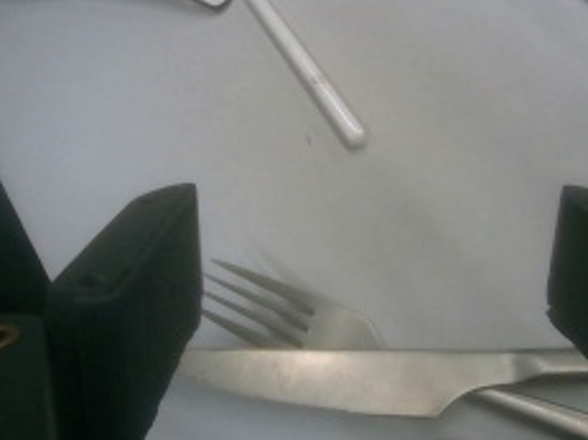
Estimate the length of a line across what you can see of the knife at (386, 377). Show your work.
Real size ≈ 1.8 cm
Endpoints: (386, 352), (386, 413)
Size in pixels = 413 - 352 = 61 px
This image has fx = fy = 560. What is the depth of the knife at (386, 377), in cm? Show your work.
Depth = focal length * real size / size in pixels = 560 * 1.8 / 61 = 16.5 cm
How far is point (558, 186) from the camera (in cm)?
20.3
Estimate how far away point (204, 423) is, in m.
0.180
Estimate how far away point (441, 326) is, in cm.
18.6
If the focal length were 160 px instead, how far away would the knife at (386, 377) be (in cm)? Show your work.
Depth = focal length * real size / size in pixels = 160 * 1.8 / 61 = 4.7 cm
